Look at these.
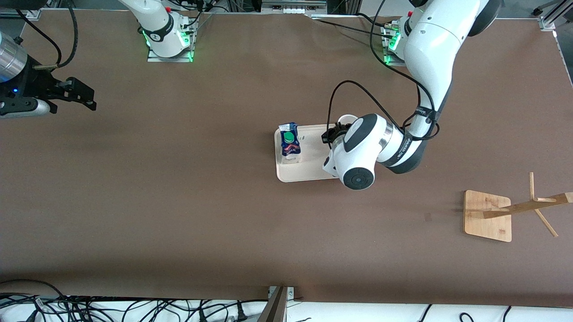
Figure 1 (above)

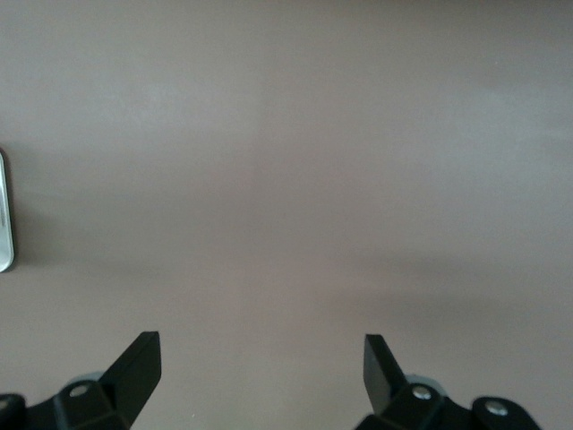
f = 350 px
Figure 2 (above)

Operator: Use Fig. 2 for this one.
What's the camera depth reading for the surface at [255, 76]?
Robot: 53.6cm, roughly.
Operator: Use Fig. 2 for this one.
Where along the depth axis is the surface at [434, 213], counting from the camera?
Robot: The depth is 56.4cm.
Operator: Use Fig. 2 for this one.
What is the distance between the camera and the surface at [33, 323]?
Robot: That's 60.5cm.
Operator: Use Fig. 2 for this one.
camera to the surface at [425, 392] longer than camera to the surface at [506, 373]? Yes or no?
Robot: No
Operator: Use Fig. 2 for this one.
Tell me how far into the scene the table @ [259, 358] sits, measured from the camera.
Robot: 60.8cm, roughly.
